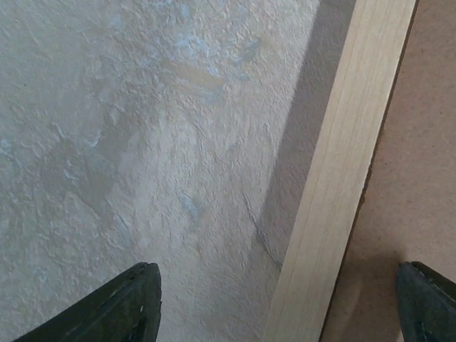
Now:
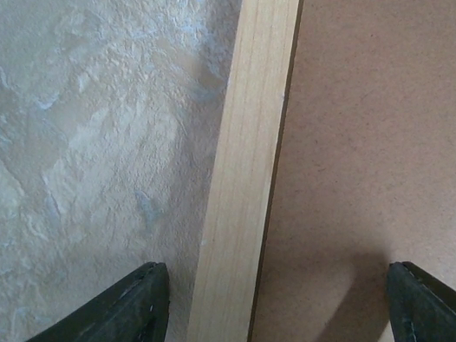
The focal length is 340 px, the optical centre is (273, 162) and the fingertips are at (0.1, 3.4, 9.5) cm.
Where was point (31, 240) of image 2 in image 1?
[113, 252]
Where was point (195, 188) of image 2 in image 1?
[224, 181]
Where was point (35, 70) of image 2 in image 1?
[79, 118]
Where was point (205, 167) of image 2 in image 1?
[228, 160]
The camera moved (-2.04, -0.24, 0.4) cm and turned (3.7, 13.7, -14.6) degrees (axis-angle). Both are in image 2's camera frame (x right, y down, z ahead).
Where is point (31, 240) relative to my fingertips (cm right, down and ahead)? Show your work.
Match in image 1: (113, 252)
Lens distortion: small
With the camera's turn undone = (113, 252) rotated by (-3.7, -13.7, 14.6) degrees = (-30, 230)
Disparity in x = -30 - 31 = -61 px
Pixels from centre = -30 - 273 = -303 px
Depth = (focal length × move right - pixels from centre × move ahead) / disparity = (340 × (-2.04) - (-303) × 0.4) / (-61) = (-693.6 - (-121.2)) / (-61) = -572.4 / (-61) = 9.4 cm
Right of the camera = (x - centre x) × depth / focal length = (31 - 273) × 9.4 / 340 = -6.7 cm
Down from the camera = (y - centre y) × depth / focal length = (240 - 162) × 9.4 / 340 = 2.2 cm
From the fingertips = (right, down, depth) - fingertips = (-6.7, 2.2, 9.4) - (0.1, 3.4, 9.5) = (-6.8, -1.2, -0.1) cm
Is that point where the fingertips would close? no
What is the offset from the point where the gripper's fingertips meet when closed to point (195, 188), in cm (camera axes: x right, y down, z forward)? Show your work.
Match in image 1: (224, 181)
Lens distortion: small
With the camera's turn undone = (224, 181) rotated by (-3.7, -13.7, 14.6) degrees = (130, 180)
Disparity in x = 130 - 195 = -65 px
Pixels from centre = 130 - 273 = -143 px
Depth = (focal length × move right - pixels from centre × move ahead) / disparity = (340 × (-2.04) - (-143) × 0.4) / (-65) = (-693.6 - (-57.2)) / (-65) = -636.4 / (-65) = 9.8 cm
Right of the camera = (x - centre x) × depth / focal length = (195 - 273) × 9.8 / 340 = -2.2 cm
Down from the camera = (y - centre y) × depth / focal length = (188 - 162) × 9.8 / 340 = 0.7 cm
From the fingertips = (right, down, depth) - fingertips = (-2.2, 0.7, 9.8) - (0.1, 3.4, 9.5) = (-2.3, -2.7, 0.3) cm
Is that point where the fingertips would close? no
